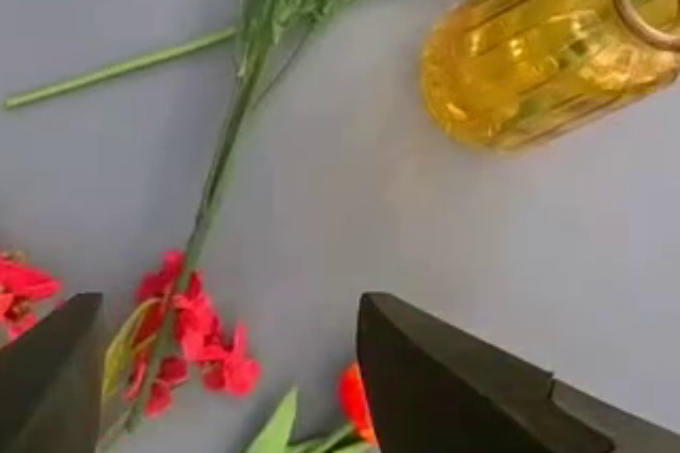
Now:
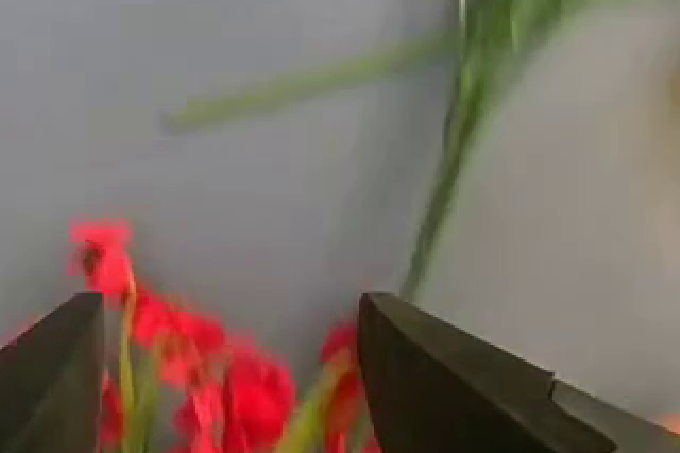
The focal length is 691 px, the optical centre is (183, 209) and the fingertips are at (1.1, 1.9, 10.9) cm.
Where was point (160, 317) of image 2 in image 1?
out of view
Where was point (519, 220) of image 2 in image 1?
[285, 184]
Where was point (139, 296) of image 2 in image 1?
out of view
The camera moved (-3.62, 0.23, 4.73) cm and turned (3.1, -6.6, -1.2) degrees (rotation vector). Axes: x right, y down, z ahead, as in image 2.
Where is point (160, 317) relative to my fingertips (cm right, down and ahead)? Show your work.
Match in image 1: out of view, so can't triangulate
Estimated depth ≈ 21.6 cm
Right of the camera = (x − centre x) × depth / focal length = (160 − 183) × 21.6 / 691 = -0.7 cm
Down from the camera = (y − centre y) × depth / focal length = (317 − 209) × 21.6 / 691 = 3.4 cm
From the fingertips = (right, down, depth) − fingertips = (-0.7, 3.4, 21.6) − (1.1, 1.9, 10.9) = (-1.8, 1.5, 10.7) cm
Would the fingertips close on that exact spot? no
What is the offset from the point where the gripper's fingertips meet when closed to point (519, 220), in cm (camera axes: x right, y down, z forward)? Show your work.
Match in image 1: (285, 184)
Lens distortion: small
With the camera's turn undone = (285, 184) rotated by (-3.1, 6.6, 1.2) degrees = (368, 224)
Disparity in x = 368 − 519 = -151 px
Pixels from centre = 368 − 183 = 185 px
Depth = (focal length × move right − pixels from centre × move ahead) / disparity = (691 × (-3.62) − 185 × 4.73) / (-151) = (-2501.42 − 875.05) / (-151) = -3376.47 / (-151) = 22.4 cm
Right of the camera = (x − centre x) × depth / focal length = (519 − 183) × 22.4 / 691 = 10.9 cm
Down from the camera = (y − centre y) × depth / focal length = (220 − 209) × 22.4 / 691 = 0.4 cm
From the fingertips = (right, down, depth) − fingertips = (10.9, 0.4, 22.4) − (1.1, 1.9, 10.9) = (9.8, -1.5, 11.5) cm
Would the fingertips close on that exact spot? no
